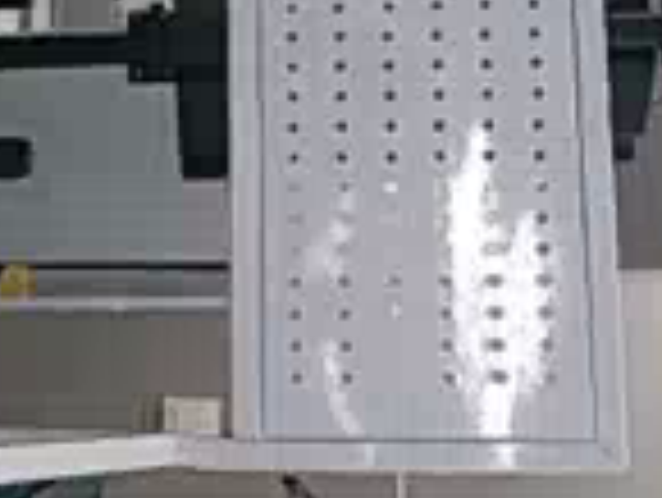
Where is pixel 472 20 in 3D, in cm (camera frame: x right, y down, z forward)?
(7.0, -12.0, 54.1)

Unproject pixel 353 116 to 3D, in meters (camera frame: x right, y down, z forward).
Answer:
(0.009, -0.069, 0.525)

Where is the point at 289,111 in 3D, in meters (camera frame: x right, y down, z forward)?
(-0.023, -0.071, 0.521)

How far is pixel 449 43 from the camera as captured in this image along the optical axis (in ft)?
1.764

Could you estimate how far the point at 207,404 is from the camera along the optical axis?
2140 millimetres

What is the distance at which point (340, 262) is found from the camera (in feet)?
1.684

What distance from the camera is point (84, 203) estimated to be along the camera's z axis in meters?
2.225

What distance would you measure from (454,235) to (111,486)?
176.7 cm

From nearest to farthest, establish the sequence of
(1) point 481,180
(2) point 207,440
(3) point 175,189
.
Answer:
1. (2) point 207,440
2. (1) point 481,180
3. (3) point 175,189

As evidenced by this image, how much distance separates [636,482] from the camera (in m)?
2.220

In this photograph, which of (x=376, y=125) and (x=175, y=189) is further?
(x=175, y=189)

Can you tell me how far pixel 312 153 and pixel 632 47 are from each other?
112.6cm

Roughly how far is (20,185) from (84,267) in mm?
249

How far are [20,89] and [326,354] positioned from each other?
6.436ft

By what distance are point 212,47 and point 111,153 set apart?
84.7 centimetres

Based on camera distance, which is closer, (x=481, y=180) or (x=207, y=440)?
(x=207, y=440)

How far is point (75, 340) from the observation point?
2155 millimetres

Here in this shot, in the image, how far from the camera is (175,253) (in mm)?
2225

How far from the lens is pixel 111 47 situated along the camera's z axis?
1451 mm

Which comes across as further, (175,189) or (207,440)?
(175,189)

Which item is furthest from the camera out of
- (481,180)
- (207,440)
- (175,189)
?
(175,189)

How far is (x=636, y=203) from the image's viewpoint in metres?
3.120

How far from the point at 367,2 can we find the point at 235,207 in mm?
130
